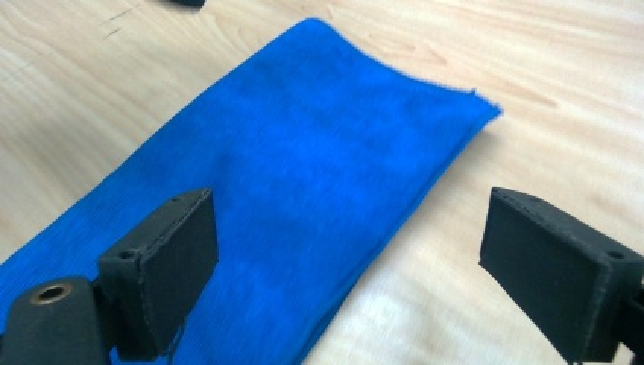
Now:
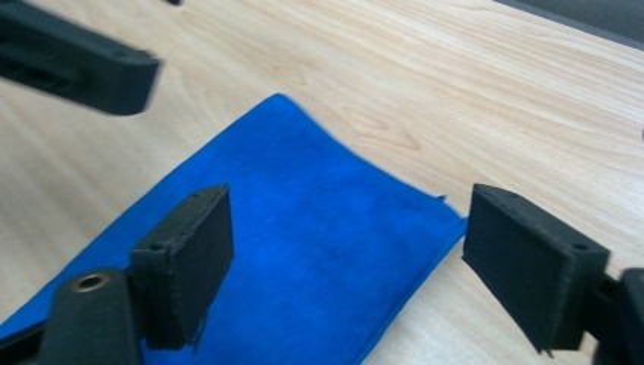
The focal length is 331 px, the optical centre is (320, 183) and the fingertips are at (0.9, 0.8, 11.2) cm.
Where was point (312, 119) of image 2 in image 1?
[342, 36]
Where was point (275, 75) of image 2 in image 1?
[303, 13]
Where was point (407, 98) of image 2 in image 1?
[431, 24]
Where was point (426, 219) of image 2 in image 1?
[455, 113]
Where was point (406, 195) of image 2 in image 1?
[436, 94]
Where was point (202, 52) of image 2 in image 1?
out of view
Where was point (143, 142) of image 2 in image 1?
[184, 72]
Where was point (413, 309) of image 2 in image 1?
[437, 194]
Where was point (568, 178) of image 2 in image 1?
[596, 79]
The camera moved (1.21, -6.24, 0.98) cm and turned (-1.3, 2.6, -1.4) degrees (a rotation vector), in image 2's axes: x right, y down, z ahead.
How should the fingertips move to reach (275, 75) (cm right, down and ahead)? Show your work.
In image 1: (303, 13)
Lens distortion: small
Without the rotation = (303, 13) rotated by (1.3, -2.6, 1.4) degrees = (292, 2)
Disparity in y = 2 - 75 = -73 px
Pixels from centre = 2 - 183 = -181 px
Depth = (focal length × move down - pixels from centre × move ahead) / disparity = (331 × (-6.24) - (-181) × 0.98) / (-73) = (-2065.44 - (-177.38)) / (-73) = -1888.06 / (-73) = 25.9 cm
Right of the camera = (x - centre x) × depth / focal length = (275 - 320) × 25.9 / 331 = -3.5 cm
Down from the camera = (y - centre y) × depth / focal length = (75 - 183) × 25.9 / 331 = -8.5 cm
Offset = (right, down, depth) - fingertips = (-3.5, -8.5, 25.9) - (0.9, 0.8, 11.2) = (-4.4, -9.3, 14.7) cm
Between the fingers? no
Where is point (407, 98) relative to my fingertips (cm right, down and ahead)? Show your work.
In image 1: (431, 24)
Lens distortion: small
Without the rotation = (431, 24) rotated by (1.3, -2.6, 1.4) degrees = (420, 20)
Disparity in y = 20 - 98 = -78 px
Pixels from centre = 20 - 183 = -163 px
Depth = (focal length × move down - pixels from centre × move ahead) / disparity = (331 × (-6.24) - (-163) × 0.98) / (-78) = (-2065.44 - (-159.74)) / (-78) = -1905.7 / (-78) = 24.4 cm
Right of the camera = (x - centre x) × depth / focal length = (407 - 320) × 24.4 / 331 = 6.4 cm
Down from the camera = (y - centre y) × depth / focal length = (98 - 183) × 24.4 / 331 = -6.3 cm
Offset = (right, down, depth) - fingertips = (6.4, -6.3, 24.4) - (0.9, 0.8, 11.2) = (5.5, -7.1, 13.2) cm
Between the fingers? no
